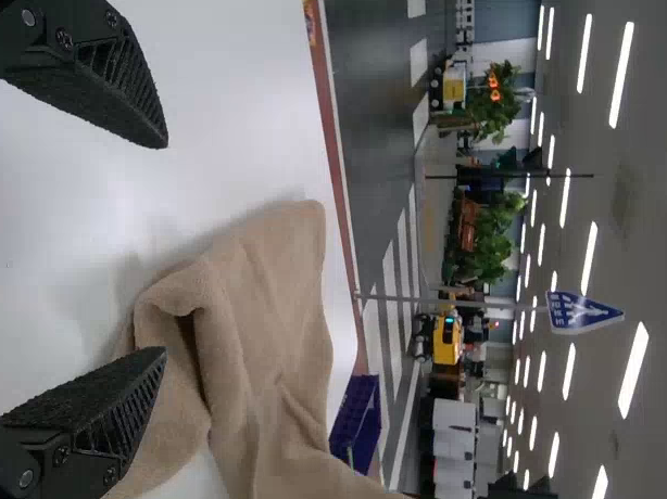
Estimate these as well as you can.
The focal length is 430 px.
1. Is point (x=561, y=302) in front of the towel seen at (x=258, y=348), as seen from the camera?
no
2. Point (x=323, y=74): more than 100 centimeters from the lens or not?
yes
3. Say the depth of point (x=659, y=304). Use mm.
4119 millimeters
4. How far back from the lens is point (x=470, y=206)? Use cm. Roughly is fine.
1257 centimeters
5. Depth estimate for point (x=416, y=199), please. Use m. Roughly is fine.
6.87 meters
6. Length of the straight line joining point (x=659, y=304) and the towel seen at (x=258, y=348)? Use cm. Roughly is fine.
497 centimeters
